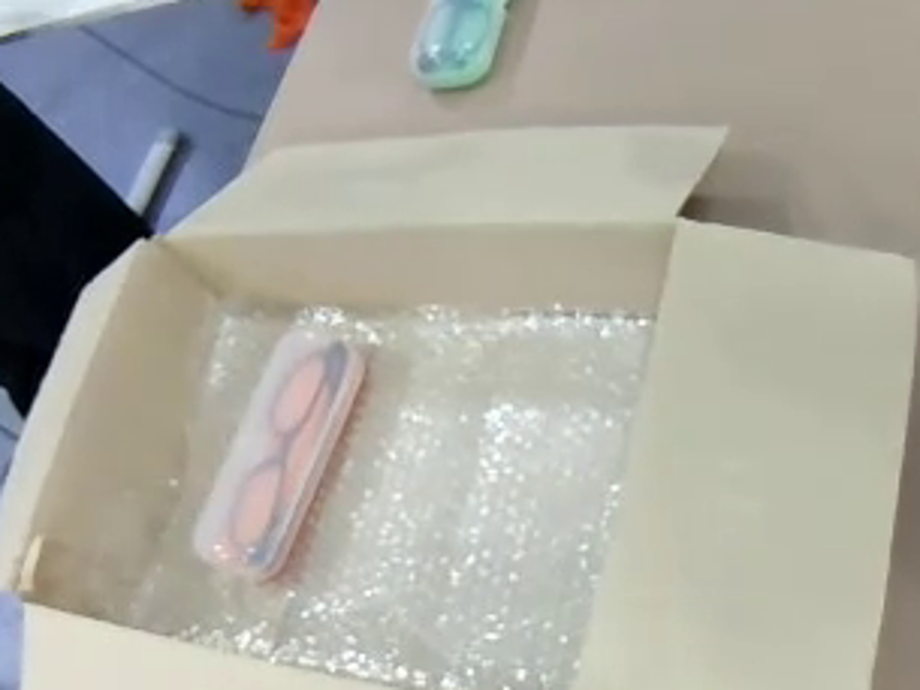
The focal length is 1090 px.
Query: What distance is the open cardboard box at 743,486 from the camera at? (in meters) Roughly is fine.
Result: 0.47 m
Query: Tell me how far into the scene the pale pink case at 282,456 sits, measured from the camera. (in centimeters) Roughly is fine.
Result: 65 cm
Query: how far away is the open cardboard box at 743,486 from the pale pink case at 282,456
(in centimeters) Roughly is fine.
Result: 31 cm
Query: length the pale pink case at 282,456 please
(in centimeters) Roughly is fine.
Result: 16 cm
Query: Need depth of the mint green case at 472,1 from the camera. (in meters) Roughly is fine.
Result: 0.77 m
